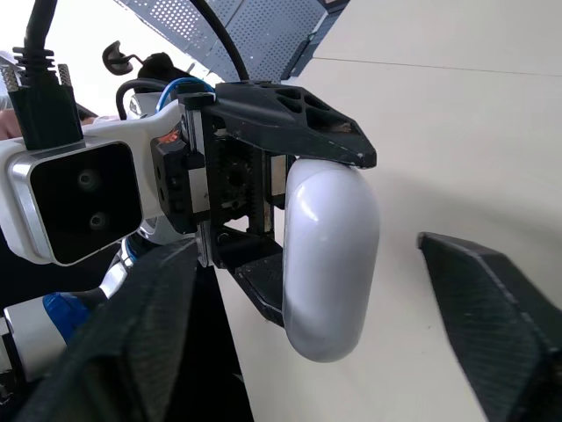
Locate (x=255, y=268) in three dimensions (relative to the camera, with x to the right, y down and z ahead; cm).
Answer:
(-1.2, 2.4, 14.7)

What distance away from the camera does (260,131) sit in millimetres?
104

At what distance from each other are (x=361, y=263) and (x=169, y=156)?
9.4 centimetres

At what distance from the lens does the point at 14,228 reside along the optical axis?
0.128 m

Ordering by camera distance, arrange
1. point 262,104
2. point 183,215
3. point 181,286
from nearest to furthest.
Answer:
1. point 181,286
2. point 262,104
3. point 183,215

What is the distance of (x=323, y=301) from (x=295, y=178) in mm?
32

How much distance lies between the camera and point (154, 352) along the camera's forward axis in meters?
0.066

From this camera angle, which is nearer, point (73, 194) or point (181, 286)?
point (181, 286)

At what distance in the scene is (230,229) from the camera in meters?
0.169

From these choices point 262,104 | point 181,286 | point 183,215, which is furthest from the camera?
point 183,215

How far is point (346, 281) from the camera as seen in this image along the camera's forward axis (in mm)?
83

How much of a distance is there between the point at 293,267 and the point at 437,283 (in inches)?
1.48

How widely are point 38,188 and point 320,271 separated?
0.352 ft

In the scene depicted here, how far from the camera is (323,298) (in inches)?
3.31

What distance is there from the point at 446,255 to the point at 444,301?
1.2 cm

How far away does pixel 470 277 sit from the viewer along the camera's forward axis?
0.075m

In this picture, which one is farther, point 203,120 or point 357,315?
point 203,120

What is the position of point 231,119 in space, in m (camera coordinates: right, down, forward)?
(-0.019, -0.034, 0.122)

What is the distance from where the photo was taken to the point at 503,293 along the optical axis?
0.066 m

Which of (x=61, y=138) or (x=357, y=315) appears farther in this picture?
(x=61, y=138)

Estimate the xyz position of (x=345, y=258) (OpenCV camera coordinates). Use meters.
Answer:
(0.015, 0.011, 0.081)

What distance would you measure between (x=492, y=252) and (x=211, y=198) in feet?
0.367

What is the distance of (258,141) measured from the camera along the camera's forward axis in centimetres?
10.7
